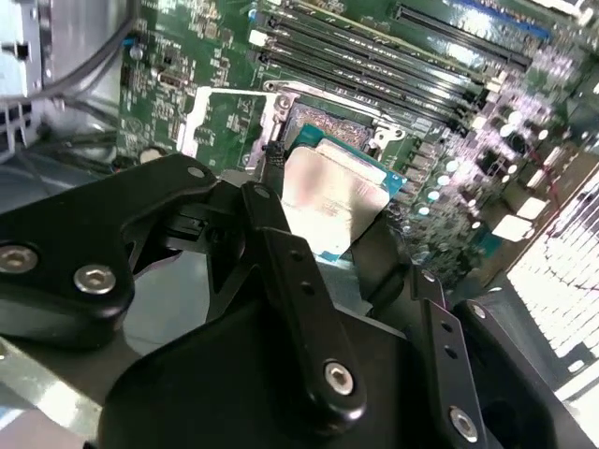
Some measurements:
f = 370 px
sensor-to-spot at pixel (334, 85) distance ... 24 centimeters
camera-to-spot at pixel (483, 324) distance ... 10 centimeters
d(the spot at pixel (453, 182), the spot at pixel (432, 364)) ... 23 centimeters
